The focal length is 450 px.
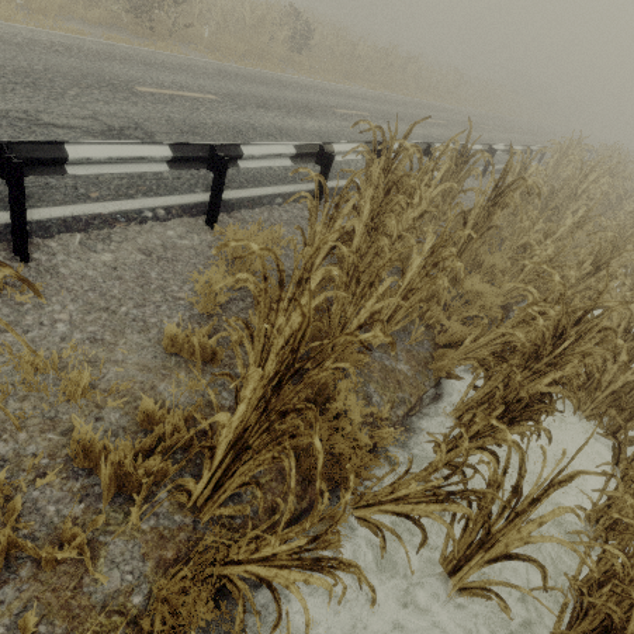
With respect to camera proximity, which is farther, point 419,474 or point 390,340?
point 419,474

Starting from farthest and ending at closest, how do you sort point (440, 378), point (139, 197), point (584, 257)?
point (584, 257) > point (139, 197) > point (440, 378)

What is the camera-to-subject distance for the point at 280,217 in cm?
655

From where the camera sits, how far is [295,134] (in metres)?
9.43

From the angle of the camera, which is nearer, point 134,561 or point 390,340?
point 390,340

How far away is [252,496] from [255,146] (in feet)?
14.3

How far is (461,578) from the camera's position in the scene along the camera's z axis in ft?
9.85

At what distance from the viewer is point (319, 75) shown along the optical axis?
62.2 ft

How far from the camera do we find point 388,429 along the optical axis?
3.76 m

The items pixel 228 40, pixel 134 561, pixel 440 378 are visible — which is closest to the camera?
pixel 134 561

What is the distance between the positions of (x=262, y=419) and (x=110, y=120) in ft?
20.8

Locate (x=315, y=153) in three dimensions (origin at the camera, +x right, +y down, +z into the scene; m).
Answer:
(0.01, -2.46, 6.79)

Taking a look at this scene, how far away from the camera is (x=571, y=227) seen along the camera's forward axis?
24.9 feet

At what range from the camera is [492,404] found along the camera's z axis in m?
3.66

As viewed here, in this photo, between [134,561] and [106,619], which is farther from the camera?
[134,561]

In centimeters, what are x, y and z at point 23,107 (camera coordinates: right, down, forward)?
(-375, -272, 626)

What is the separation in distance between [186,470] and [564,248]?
5.22m

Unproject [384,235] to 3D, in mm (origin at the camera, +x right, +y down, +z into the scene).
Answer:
(719, -851, 4625)

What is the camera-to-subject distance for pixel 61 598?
2.39 m

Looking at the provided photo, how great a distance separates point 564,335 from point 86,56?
9.87 m
